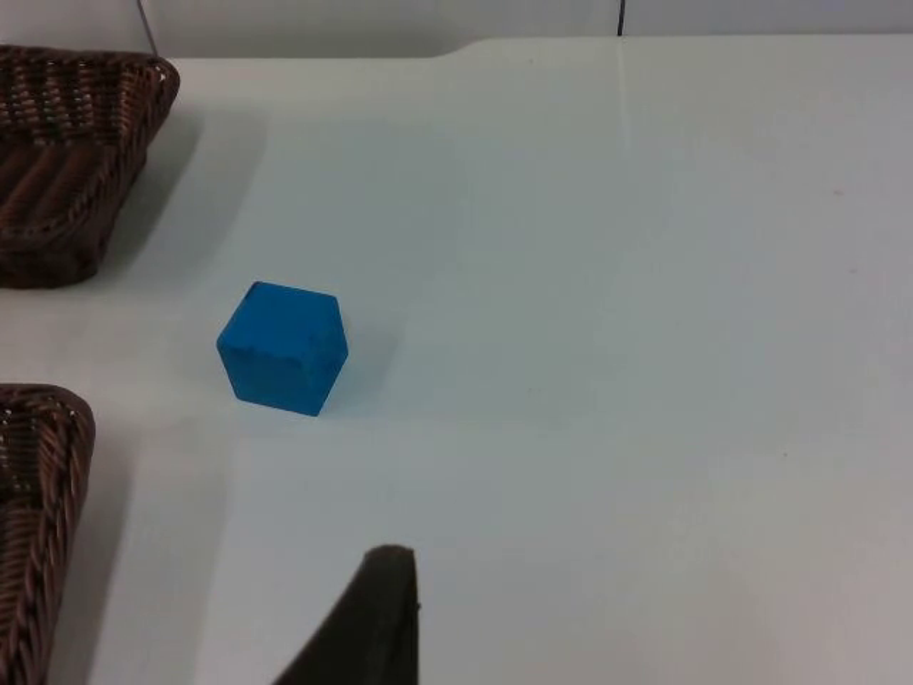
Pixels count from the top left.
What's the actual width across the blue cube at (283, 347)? 72 mm
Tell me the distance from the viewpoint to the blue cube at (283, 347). 450 mm
